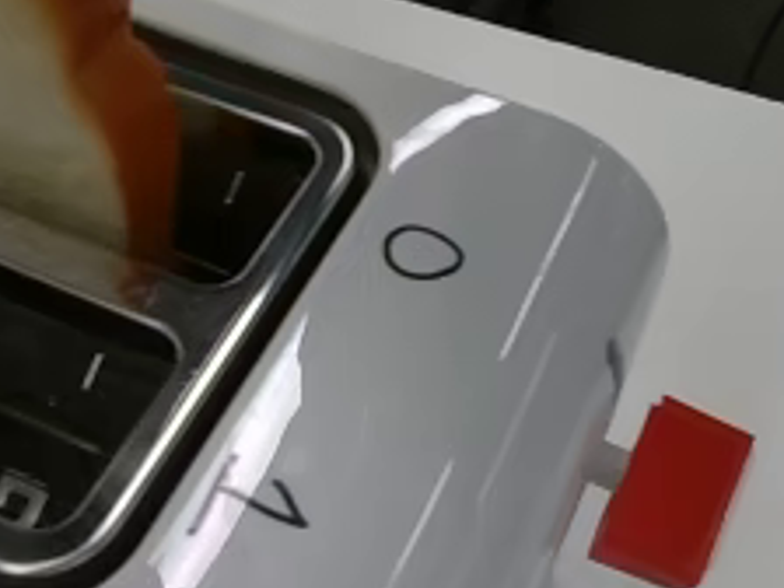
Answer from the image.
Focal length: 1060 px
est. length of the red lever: 3.3 centimeters.
